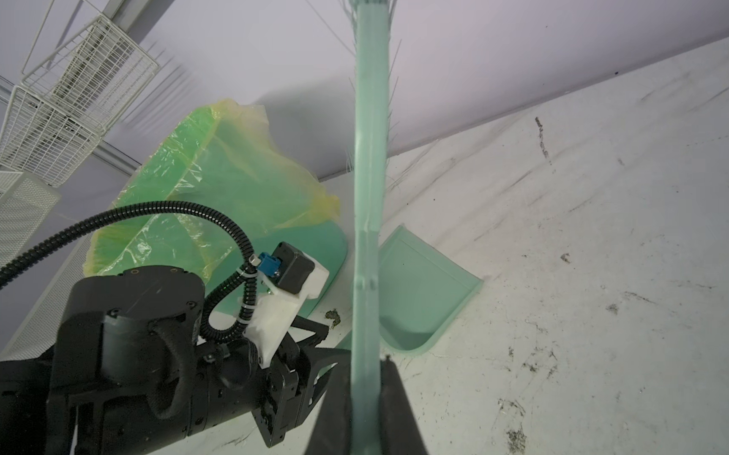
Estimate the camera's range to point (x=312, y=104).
19.3 in
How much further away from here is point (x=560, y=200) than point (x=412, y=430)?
10.2 in
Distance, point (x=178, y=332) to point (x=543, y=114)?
18.3 in
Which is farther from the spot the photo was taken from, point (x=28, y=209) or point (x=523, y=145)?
point (x=28, y=209)
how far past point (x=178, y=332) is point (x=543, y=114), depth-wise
8.9 in
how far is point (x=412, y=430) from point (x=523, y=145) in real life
15.9 in
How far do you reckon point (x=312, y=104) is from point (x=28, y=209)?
20.2 in
